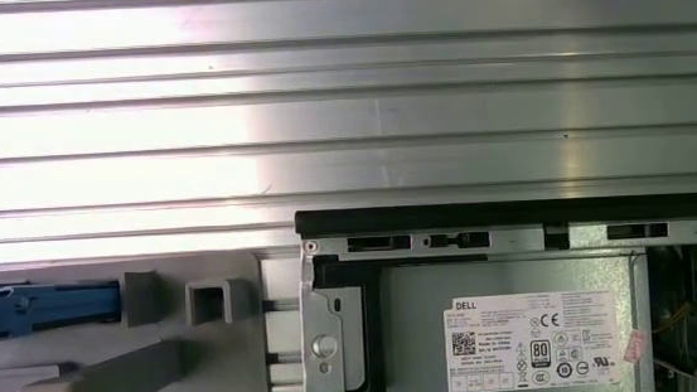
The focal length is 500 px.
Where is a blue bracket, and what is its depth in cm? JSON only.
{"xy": [25, 309], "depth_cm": 24.7}
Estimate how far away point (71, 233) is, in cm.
37.3
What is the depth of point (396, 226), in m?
0.21
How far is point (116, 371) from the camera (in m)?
0.28
